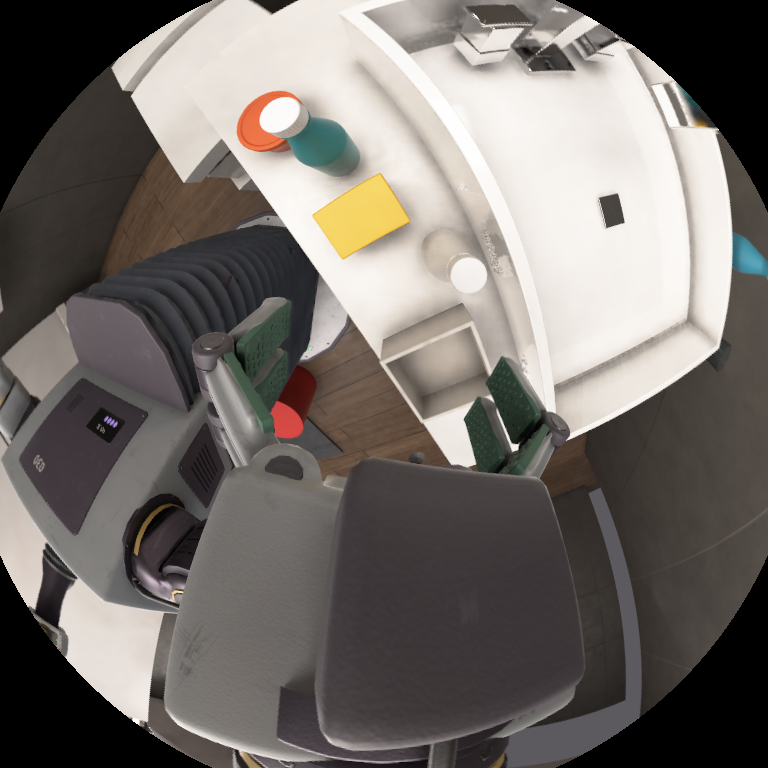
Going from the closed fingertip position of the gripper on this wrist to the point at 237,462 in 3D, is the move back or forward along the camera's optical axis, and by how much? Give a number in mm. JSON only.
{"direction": "back", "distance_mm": 56}

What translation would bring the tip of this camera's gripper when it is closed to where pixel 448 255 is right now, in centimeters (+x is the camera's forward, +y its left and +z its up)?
(4.7, -4.9, 9.5)

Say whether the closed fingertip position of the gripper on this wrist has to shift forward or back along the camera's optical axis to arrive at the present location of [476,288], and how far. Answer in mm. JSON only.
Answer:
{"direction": "forward", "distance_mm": 31}

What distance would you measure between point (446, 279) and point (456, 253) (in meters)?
0.03

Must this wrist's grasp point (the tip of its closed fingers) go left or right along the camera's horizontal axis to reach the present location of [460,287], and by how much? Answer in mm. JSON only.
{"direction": "right", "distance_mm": 52}

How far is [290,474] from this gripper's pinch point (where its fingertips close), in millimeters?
95

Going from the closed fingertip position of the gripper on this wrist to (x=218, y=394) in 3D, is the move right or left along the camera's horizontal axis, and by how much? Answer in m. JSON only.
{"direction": "left", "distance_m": 0.052}

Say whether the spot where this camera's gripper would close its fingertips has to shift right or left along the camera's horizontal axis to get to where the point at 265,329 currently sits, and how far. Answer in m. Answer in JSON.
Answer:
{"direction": "left", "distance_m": 0.051}

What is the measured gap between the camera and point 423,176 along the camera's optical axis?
210mm

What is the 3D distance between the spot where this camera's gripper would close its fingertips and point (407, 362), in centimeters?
22.6

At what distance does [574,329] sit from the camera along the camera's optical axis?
0.975 ft

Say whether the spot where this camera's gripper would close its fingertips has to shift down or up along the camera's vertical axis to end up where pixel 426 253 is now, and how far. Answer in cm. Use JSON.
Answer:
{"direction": "up", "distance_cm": 11.4}

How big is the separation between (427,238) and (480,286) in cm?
11.0

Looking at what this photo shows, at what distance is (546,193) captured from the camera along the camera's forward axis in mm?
193

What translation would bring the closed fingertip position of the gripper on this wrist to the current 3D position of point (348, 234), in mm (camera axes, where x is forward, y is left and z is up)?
(68, 36, 128)

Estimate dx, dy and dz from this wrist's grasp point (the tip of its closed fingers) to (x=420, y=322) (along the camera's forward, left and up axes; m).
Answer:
(0.187, -0.045, 0.071)

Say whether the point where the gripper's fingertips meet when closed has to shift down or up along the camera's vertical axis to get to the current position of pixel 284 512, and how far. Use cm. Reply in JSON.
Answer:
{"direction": "down", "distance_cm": 3.2}

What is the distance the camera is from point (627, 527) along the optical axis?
0.89 meters

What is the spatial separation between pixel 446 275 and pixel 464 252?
2.5 cm

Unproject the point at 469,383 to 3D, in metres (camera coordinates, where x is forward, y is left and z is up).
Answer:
(0.360, -0.126, 0.001)
